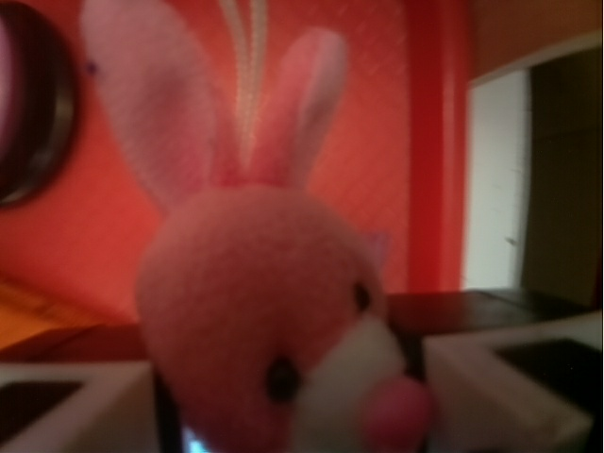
Comparing the spot at (368, 73) and the spot at (511, 54), the smaller distance from the camera belongs to the spot at (511, 54).
Of the spot at (283, 38) and the spot at (491, 38), the more remote from the camera is the spot at (283, 38).
The depth of the spot at (57, 154) is 4 inches.
Between the spot at (368, 73) and the spot at (57, 154), the distance is 5 inches.
